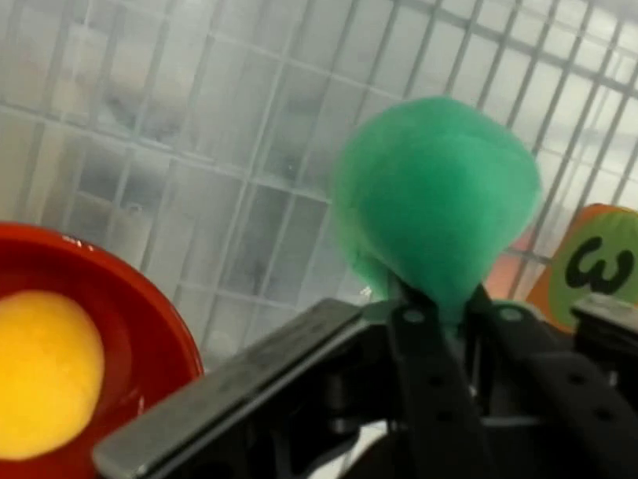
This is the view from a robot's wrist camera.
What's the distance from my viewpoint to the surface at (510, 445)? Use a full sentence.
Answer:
The depth at the surface at (510, 445) is 9.1 cm.
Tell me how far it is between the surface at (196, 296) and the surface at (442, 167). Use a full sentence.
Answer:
A string stretched from the surface at (196, 296) to the surface at (442, 167) would measure 18.6 cm.
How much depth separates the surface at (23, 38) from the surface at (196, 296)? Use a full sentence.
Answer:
The camera's distance to the surface at (196, 296) is greater than its distance to the surface at (23, 38) by 4.0 cm.
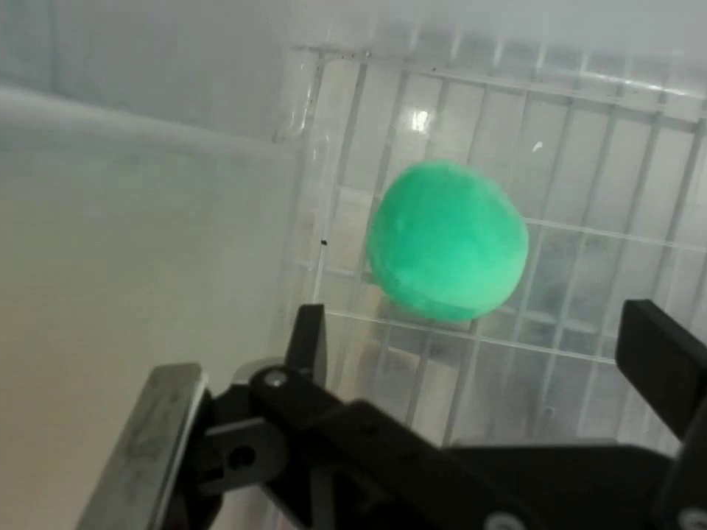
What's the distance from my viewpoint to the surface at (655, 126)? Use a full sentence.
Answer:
The depth at the surface at (655, 126) is 24.7 cm.
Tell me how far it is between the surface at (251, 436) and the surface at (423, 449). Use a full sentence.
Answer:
A string stretched from the surface at (251, 436) to the surface at (423, 449) would measure 4.3 cm.
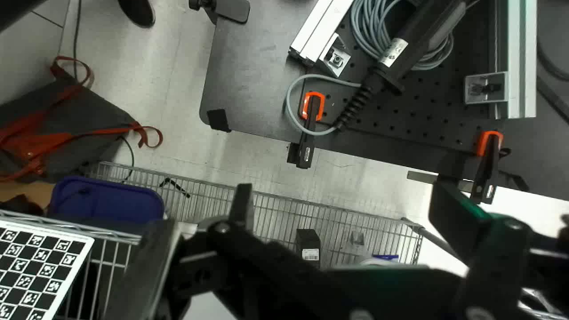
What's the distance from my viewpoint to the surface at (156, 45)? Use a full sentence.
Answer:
The depth at the surface at (156, 45) is 120.4 cm.
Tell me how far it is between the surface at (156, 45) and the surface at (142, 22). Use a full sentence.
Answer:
A string stretched from the surface at (156, 45) to the surface at (142, 22) would measure 8.5 cm.
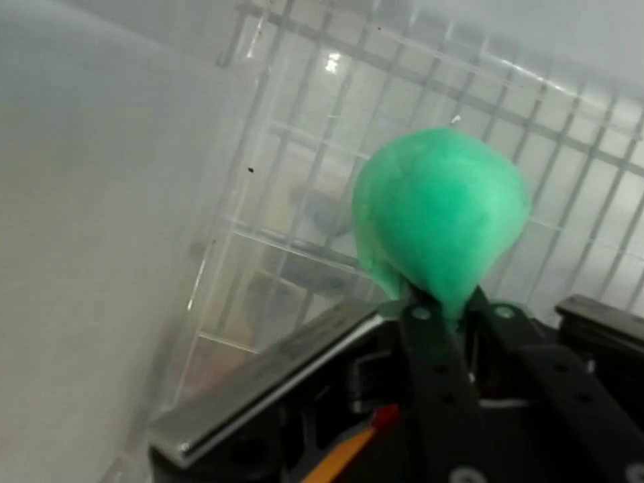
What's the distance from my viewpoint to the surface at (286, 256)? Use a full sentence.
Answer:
The depth at the surface at (286, 256) is 26.8 cm.
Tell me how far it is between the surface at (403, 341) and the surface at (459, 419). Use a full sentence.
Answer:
A string stretched from the surface at (403, 341) to the surface at (459, 419) would measure 3.3 cm.
